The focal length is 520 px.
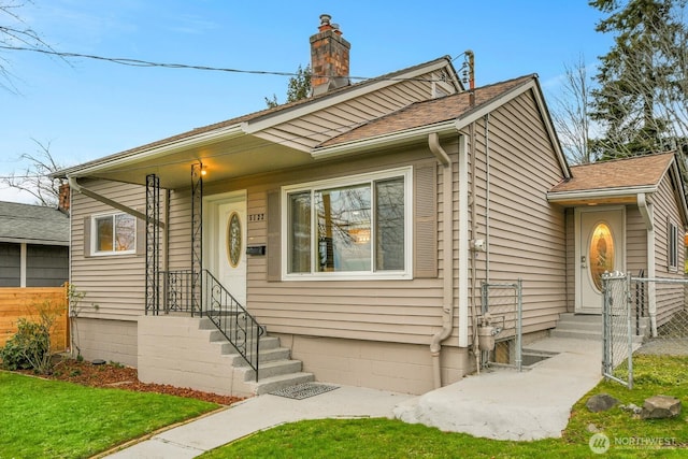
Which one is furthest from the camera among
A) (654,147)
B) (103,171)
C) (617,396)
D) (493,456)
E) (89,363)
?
(654,147)

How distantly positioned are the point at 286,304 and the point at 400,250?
207cm

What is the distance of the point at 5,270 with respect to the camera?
12.3 meters

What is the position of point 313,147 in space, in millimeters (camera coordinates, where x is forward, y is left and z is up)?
(6957, 412, 1098)

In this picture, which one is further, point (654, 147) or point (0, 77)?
point (654, 147)

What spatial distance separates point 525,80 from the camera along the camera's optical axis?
7.84 m

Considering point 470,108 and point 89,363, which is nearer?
point 470,108

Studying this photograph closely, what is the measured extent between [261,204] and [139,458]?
425 cm

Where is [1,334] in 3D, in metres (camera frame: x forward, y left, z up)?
(10.17, 6.73, -2.07)

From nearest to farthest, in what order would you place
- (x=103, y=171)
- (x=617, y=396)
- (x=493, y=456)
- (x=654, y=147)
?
(x=493, y=456), (x=617, y=396), (x=103, y=171), (x=654, y=147)

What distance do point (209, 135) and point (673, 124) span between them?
736 inches

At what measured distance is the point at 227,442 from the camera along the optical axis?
188 inches

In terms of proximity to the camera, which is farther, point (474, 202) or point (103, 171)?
point (103, 171)

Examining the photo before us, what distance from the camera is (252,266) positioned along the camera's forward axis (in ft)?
26.6

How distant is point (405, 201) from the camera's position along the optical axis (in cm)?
646

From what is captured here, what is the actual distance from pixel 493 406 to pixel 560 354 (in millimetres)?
2958

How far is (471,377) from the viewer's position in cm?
589

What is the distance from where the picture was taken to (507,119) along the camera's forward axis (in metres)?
7.46

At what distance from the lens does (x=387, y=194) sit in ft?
21.9

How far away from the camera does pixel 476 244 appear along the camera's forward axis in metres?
6.12

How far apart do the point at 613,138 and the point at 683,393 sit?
18414 millimetres

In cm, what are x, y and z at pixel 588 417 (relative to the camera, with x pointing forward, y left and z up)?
(441, -208, -160)

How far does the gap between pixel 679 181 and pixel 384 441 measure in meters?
9.32
